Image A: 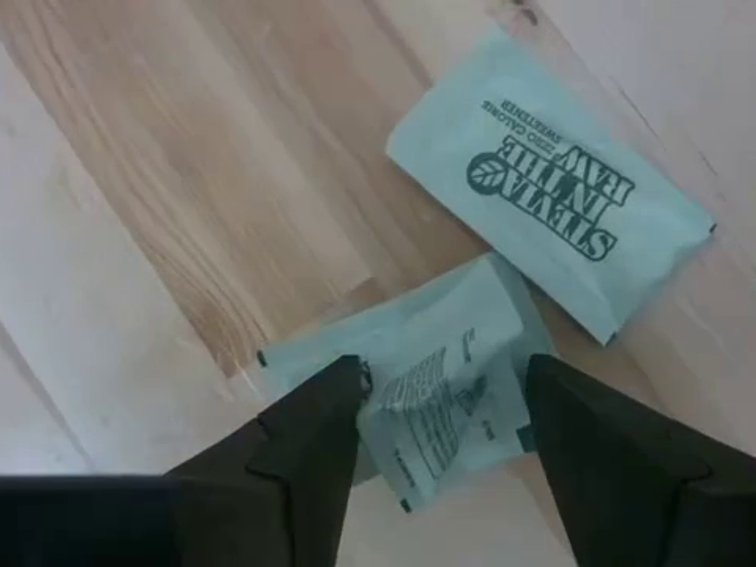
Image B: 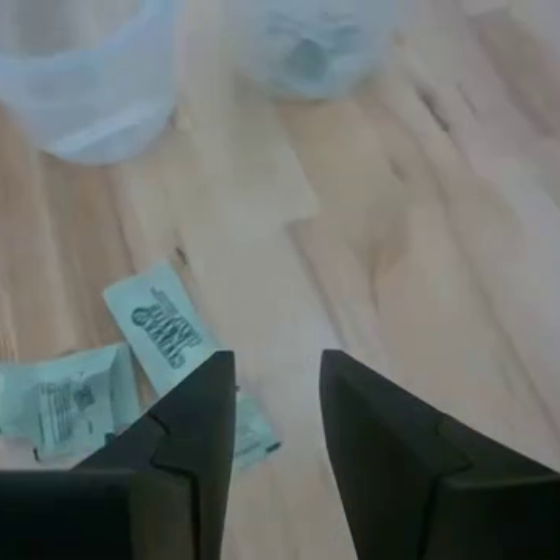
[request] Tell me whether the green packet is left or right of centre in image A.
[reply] right
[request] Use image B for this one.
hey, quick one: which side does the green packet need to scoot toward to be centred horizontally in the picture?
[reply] right
